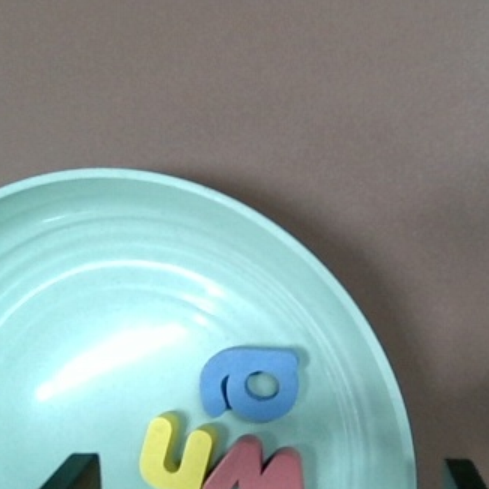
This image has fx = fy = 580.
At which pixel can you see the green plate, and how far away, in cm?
(5, 291), 20.9 centimetres
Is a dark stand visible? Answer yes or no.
no
